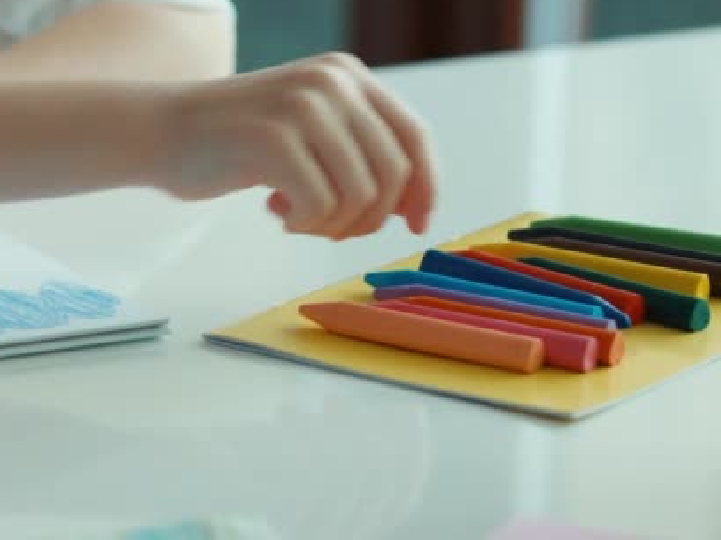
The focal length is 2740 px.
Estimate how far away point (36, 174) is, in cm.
86.9
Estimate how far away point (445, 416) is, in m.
0.809
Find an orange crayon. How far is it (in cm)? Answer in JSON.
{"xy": [429, 335], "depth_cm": 84.8}
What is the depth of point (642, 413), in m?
0.809
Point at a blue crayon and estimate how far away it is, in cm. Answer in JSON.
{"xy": [477, 289], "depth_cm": 88.7}
